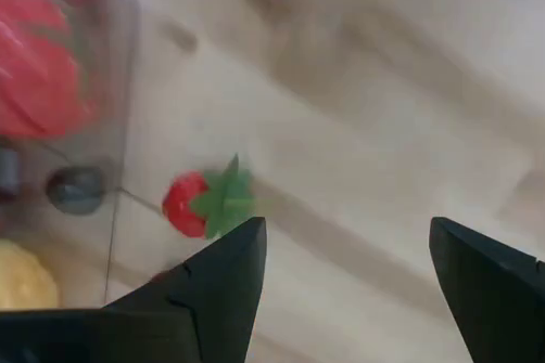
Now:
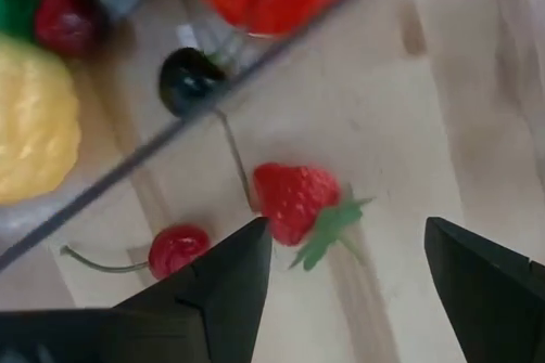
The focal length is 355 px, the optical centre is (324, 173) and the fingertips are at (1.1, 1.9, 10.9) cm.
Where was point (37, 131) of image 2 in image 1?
[7, 287]
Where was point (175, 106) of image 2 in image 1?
[82, 210]
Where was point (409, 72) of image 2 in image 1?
[199, 62]
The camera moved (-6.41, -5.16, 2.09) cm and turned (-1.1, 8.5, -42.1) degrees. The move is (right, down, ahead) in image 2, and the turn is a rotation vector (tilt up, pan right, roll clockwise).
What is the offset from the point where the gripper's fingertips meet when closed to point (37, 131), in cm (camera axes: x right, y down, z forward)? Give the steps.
In image 1: (7, 287)
Lens distortion: small
With the camera's turn undone = (7, 287) rotated by (1.1, -8.5, 42.1) degrees = (-91, -5)
Parallax in y = -5 − 131 = -136 px
Pixels from centre = -5 − 173 = -178 px
Depth = (focal length × move down − pixels from centre × move ahead) ÷ parallax = (355 × (-5.16) − (-178) × 2.09) ÷ (-136) = (-1831.8 − (-372.02)) ÷ (-136) = -1459.78 ÷ (-136) = 10.7 cm
Right of the camera ≈ -8.8 cm
Down from the camera ≈ -1.3 cm
Offset = (right, down, depth) − fingertips = (-8.8, -1.3, 10.7) − (1.1, 1.9, 10.9) = (-9.9, -3.2, -0.2) cm
Would closing now pinch that exact spot? no
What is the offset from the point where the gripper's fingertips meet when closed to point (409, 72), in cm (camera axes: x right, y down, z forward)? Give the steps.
In image 1: (199, 62)
Lens distortion: small
With the camera's turn undone = (199, 62) rotated by (1.1, -8.5, 42.1) degrees = (258, -27)
Parallax in x = 258 − 409 = -151 px
Pixels from centre = 258 − 324 = -66 px
Depth = (focal length × move right − pixels from centre × move ahead) ÷ parallax = (355 × (-6.41) − (-66) × 2.09) ÷ (-151) = (-2275.55 − (-137.94)) ÷ (-151) = -2137.61 ÷ (-151) = 14.2 cm
Right of the camera = (x − centre x) × depth ÷ focal length = (409 − 324) × 14.2 ÷ 355 = 3.4 cm
Down from the camera = (y − centre y) × depth ÷ focal length = (72 − 173) × 14.2 ÷ 355 = -4.0 cm
Offset = (right, down, depth) − fingertips = (3.4, -4.0, 14.2) − (1.1, 1.9, 10.9) = (2.3, -5.9, 3.3) cm
Would closing now pinch that exact spot? no
